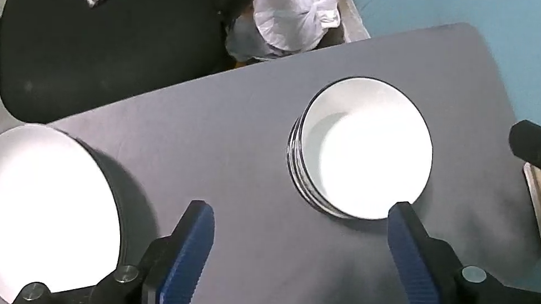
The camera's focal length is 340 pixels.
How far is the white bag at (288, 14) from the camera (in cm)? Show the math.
Actual size ~ 19.9 cm
Opposite edges: (253, 14), (339, 14)
Apparent size = 339 - 253 = 86 px
Distance from the camera = focal length * actual size / apparent size = 340 * 19.9 / 86 = 78.7 cm
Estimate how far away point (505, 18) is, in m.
0.399
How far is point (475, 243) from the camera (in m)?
0.369
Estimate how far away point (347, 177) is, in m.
0.315
